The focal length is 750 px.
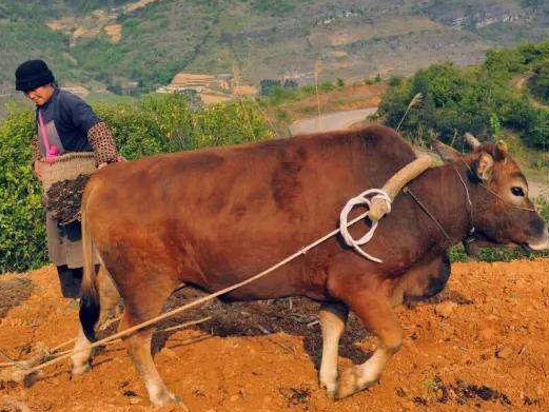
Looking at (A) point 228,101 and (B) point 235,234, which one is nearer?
(B) point 235,234

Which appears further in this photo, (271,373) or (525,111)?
(525,111)

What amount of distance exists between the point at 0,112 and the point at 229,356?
72596 millimetres

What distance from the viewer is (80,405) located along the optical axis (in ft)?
17.9

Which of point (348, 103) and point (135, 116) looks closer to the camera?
point (135, 116)

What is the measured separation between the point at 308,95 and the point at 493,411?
171 feet

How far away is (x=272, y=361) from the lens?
620 cm

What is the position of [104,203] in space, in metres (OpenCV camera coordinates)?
(-1.22, -0.01, 5.35)

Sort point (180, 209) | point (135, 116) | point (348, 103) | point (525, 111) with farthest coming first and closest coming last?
point (348, 103) > point (525, 111) > point (135, 116) > point (180, 209)

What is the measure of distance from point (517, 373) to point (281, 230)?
2.20 m

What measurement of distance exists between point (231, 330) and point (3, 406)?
7.14ft

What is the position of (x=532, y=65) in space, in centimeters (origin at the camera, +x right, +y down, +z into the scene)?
(1608, -882, 4811)

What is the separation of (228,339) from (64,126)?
2296mm

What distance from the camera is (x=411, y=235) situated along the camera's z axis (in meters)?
5.48

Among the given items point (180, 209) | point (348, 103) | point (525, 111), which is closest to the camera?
point (180, 209)

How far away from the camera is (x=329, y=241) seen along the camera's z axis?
533cm

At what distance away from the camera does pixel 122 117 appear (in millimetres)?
11851

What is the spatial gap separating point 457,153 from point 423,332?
180 cm

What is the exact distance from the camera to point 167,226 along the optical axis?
17.4 ft

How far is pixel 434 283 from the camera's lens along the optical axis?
19.3 feet

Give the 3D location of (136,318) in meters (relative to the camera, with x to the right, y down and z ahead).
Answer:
(-1.00, 0.81, 5.45)

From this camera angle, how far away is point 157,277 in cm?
542

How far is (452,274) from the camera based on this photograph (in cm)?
843
